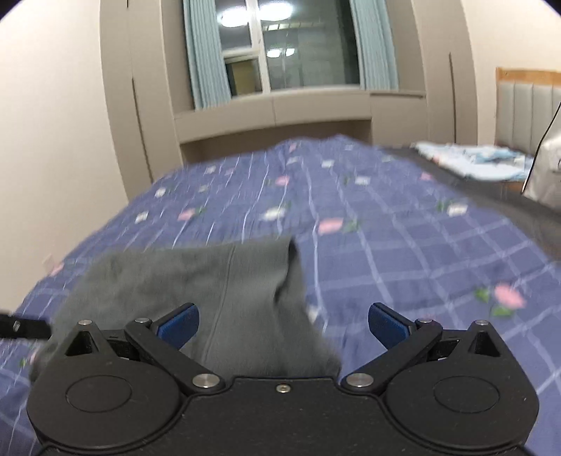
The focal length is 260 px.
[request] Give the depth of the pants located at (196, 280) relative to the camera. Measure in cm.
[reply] 21.6 centimetres
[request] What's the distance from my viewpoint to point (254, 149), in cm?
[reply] 181.8 centimetres
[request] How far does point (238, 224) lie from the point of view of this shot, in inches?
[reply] 19.6 inches
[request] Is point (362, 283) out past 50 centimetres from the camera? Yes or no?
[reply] No
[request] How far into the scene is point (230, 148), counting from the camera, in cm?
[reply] 181.6 centimetres
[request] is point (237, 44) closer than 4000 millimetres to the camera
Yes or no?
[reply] Yes
